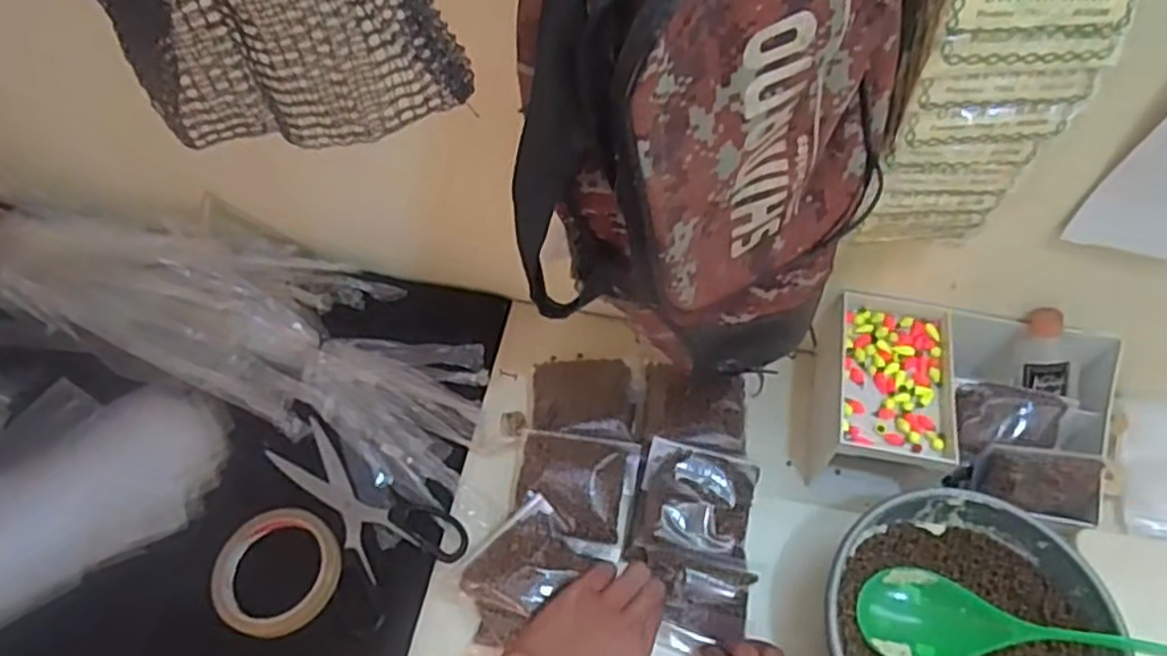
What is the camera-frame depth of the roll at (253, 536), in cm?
61.9
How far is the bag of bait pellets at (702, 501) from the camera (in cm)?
64.6
